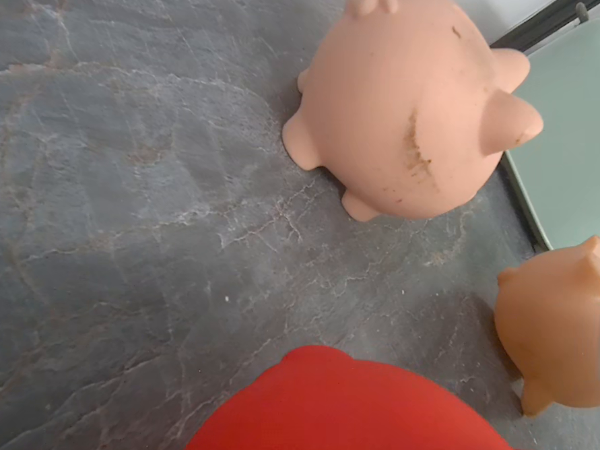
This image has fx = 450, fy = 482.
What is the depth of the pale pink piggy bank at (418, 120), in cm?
22.2
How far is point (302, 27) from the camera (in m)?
0.302
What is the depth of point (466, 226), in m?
0.415
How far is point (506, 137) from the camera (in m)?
0.214
